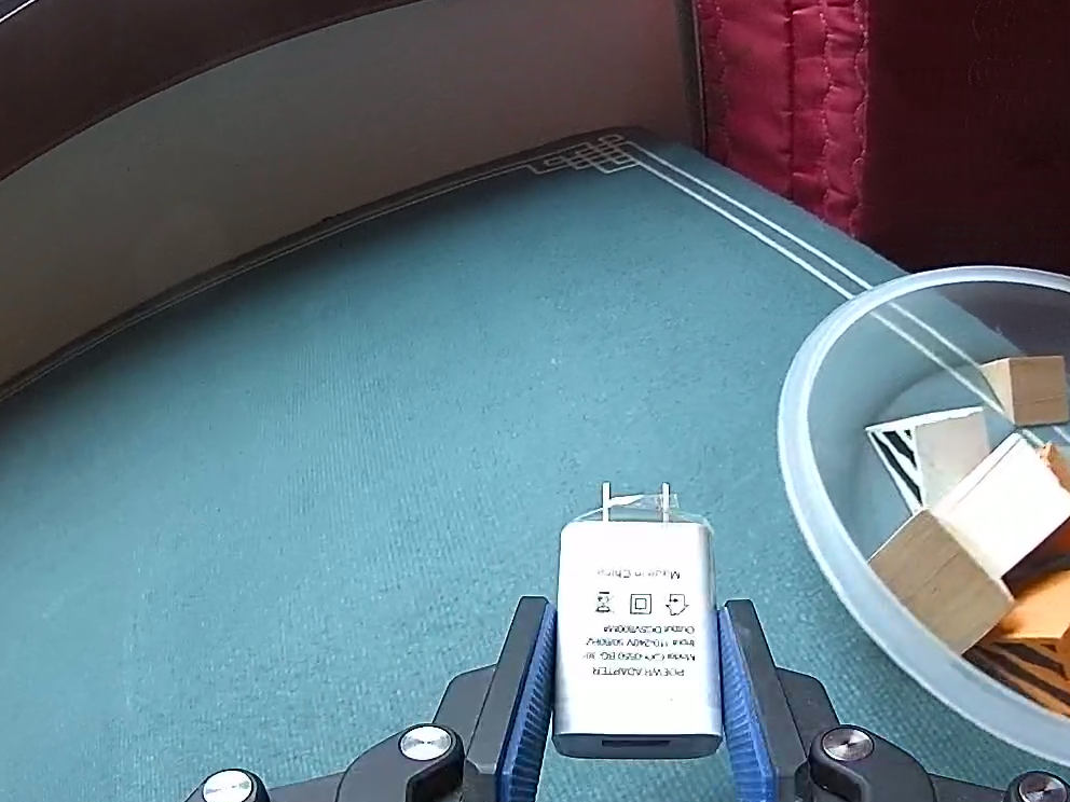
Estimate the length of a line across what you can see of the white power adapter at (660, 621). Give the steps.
Physical size ~ 2.8 cm
Edge pixels: (557, 621), (717, 621)
Size in the image = 717 - 557 = 160 px
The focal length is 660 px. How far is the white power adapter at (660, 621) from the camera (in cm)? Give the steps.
Distance from the camera = focal length * physical size / size in the image = 660 * 2.8 / 160 = 11.5 cm
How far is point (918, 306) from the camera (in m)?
0.263
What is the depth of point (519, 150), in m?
0.493
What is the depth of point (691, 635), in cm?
11.2
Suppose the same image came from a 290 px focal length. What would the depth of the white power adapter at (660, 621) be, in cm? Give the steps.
Distance from the camera = focal length * physical size / size in the image = 290 * 2.8 / 160 = 5.1 cm
